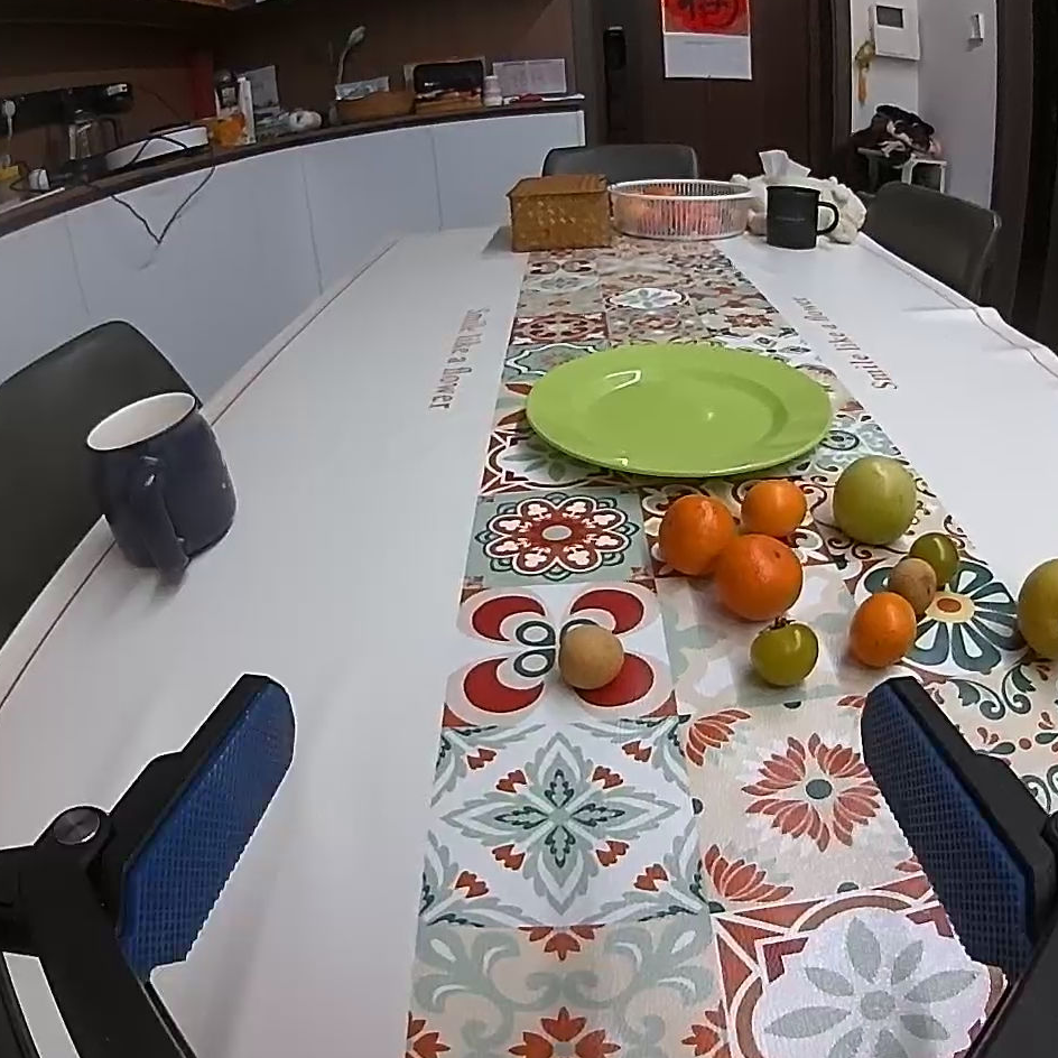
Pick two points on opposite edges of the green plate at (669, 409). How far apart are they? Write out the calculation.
Real size ≈ 21.4 cm
Edge pixels: (526, 411), (831, 411)
Size in pixels = 831 - 526 = 305 px
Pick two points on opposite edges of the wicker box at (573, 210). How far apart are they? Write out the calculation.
Real size ≈ 15.3 cm
Edge pixels: (510, 214), (609, 209)
Size in pixels = √((609 - 510)² + (214 - 209)²) = 99 px
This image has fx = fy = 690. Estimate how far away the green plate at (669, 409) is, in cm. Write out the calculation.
Distance = focal length × real size / size in pixels = 690 × 21.4 / 305 = 48.4 cm
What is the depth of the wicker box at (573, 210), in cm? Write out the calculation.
Distance = focal length × real size / size in pixels = 690 × 15.3 / 99 = 106.6 cm
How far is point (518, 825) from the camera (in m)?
0.231
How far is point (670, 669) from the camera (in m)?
0.294
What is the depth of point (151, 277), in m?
1.135
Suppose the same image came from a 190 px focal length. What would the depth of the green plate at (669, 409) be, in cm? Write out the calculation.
Distance = focal length × real size / size in pixels = 190 × 21.4 / 305 = 13.3 cm
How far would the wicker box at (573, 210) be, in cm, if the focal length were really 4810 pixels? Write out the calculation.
Distance = focal length × real size / size in pixels = 4810 × 15.3 / 99 = 743.4 cm
